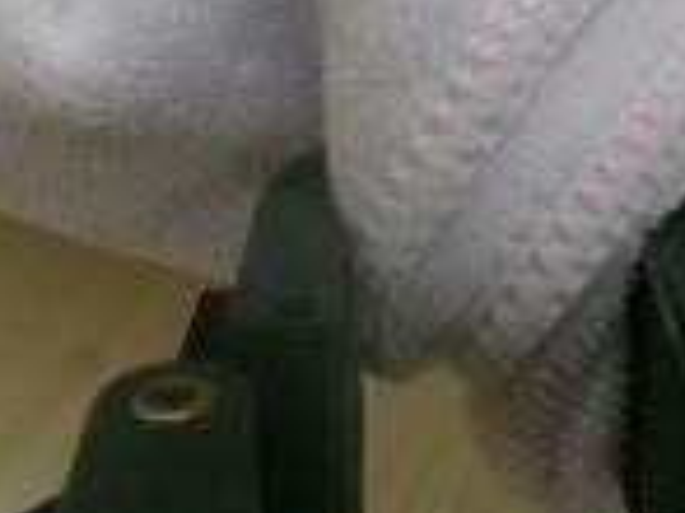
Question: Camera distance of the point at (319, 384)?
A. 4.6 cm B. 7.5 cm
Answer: B

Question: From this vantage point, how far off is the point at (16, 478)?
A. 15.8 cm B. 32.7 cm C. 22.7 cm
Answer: A

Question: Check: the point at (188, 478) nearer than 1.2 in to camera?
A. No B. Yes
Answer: A

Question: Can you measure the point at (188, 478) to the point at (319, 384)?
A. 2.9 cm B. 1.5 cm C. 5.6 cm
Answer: B

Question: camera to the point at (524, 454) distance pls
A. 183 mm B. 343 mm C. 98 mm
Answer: C

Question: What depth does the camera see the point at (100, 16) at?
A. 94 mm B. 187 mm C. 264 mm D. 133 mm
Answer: A

